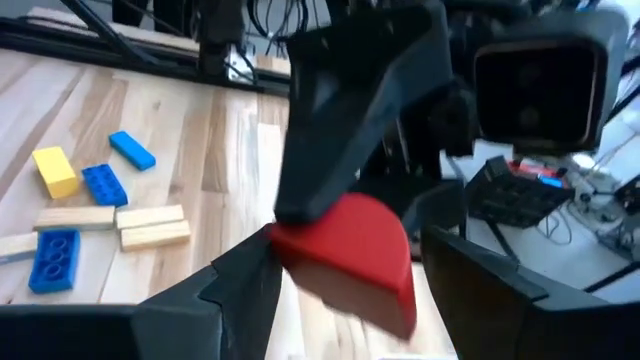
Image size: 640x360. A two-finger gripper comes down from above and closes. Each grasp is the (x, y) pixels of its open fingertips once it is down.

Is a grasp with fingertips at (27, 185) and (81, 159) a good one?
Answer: Yes

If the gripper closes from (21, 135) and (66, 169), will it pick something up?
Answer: No

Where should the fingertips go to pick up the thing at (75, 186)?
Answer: [[28, 184], [82, 166]]

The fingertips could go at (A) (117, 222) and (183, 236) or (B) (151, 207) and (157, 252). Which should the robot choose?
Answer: B

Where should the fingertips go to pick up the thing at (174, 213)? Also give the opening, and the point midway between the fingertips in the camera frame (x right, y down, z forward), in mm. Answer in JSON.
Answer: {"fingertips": [[149, 204], [152, 257]], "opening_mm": 81, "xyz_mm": [-220, 61, 409]}

